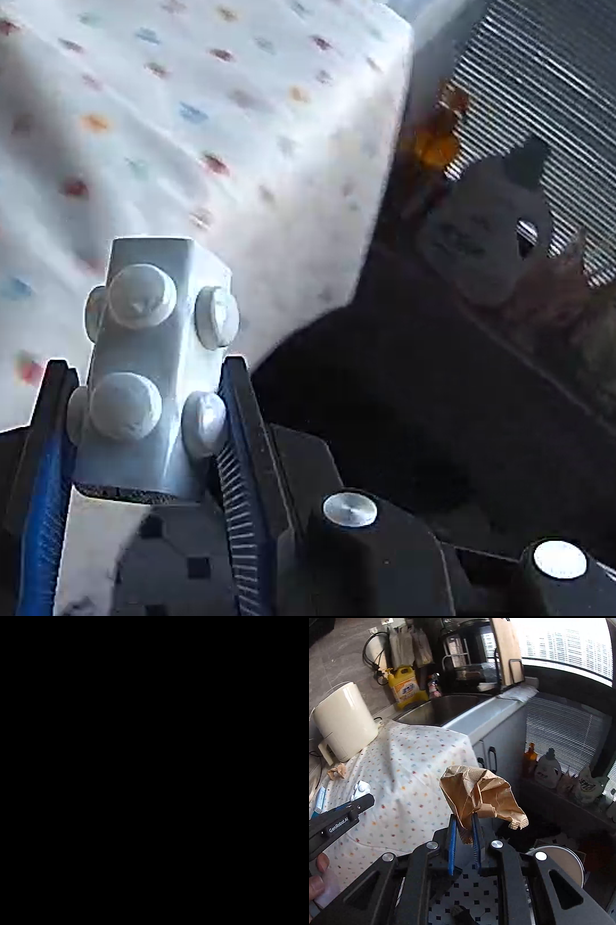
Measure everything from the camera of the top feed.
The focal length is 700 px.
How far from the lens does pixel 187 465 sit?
101 mm

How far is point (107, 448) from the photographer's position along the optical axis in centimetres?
9.7

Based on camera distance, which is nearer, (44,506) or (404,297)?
(44,506)

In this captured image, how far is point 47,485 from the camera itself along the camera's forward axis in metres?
0.087

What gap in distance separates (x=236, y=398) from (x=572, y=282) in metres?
0.877

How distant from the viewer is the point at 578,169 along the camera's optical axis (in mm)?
875

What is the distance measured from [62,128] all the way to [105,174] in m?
0.021

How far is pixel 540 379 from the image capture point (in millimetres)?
970

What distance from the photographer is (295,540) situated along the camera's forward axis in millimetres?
82

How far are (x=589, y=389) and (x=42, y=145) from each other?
2.971 feet

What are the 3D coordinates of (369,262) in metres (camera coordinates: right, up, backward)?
(0.088, 0.063, -1.000)

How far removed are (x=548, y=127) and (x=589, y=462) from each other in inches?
20.01

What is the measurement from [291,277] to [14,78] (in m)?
0.155

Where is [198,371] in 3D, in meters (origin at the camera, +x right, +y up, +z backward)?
(-0.016, -0.010, -0.106)

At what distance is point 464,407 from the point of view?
109.5cm

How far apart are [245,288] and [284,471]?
0.540 feet

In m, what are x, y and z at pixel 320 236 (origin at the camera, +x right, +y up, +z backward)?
(0.006, 0.033, -0.323)

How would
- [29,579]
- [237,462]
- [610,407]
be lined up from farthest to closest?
[610,407], [237,462], [29,579]

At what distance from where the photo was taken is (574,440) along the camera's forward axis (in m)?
1.004

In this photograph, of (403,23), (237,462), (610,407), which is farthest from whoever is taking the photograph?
(610,407)

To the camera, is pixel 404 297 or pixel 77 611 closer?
pixel 77 611

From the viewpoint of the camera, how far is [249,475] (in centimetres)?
9.2

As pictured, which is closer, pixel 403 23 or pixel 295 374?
pixel 403 23
